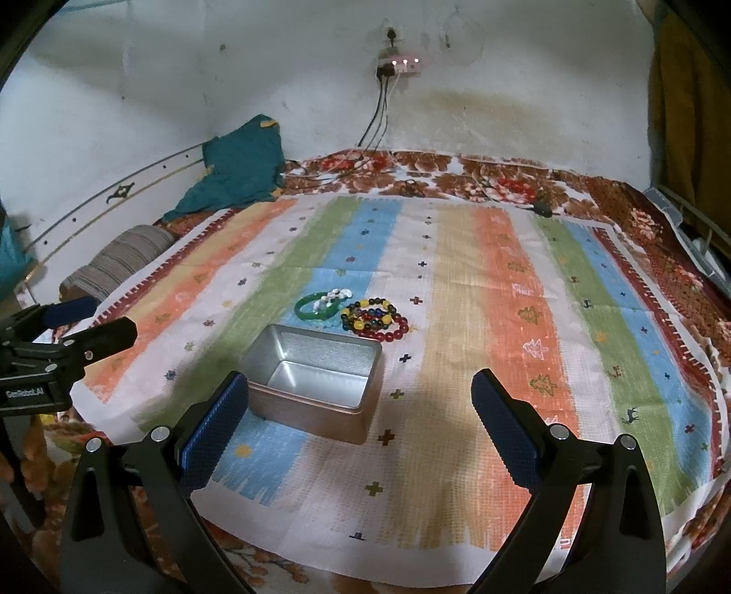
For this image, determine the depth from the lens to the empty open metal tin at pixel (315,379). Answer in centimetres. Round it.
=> Looks like 33 cm.
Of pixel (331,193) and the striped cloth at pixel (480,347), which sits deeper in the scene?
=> Pixel (331,193).
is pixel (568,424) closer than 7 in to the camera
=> no
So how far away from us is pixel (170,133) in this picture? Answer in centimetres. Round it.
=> Roughly 88 cm from the viewpoint.
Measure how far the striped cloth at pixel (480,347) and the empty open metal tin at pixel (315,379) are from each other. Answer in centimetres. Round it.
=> The distance is about 22 cm.
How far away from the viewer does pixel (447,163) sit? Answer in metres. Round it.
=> 0.91 m or so.
